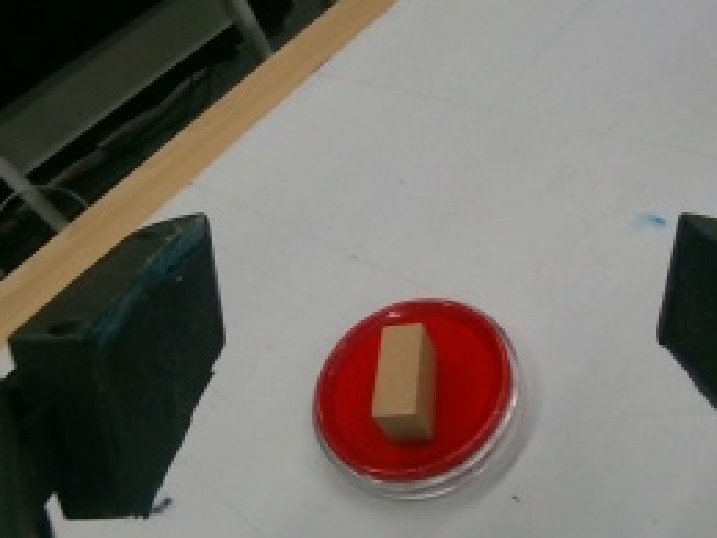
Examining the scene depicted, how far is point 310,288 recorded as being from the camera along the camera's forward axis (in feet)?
0.960

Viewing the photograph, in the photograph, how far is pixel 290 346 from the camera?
273mm

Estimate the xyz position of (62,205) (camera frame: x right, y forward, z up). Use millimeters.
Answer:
(-759, 1605, 162)

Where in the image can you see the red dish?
[470, 384]

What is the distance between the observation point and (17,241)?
158.5 centimetres

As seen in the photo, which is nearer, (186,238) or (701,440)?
(186,238)

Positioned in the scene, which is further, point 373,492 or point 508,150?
point 508,150

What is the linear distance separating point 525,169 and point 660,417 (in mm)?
143

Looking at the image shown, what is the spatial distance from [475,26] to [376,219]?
17.8 cm

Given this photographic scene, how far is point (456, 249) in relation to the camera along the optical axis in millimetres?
275

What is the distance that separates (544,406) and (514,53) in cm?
23.8

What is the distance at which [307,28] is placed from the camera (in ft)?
1.694

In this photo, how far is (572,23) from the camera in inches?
14.24

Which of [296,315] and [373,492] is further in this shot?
[296,315]

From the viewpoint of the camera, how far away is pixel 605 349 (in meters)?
0.216

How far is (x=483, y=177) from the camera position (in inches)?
11.79

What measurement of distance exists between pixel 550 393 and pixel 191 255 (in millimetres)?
157

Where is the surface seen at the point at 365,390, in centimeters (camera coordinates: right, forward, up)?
(0.3, 22.7, -4.6)
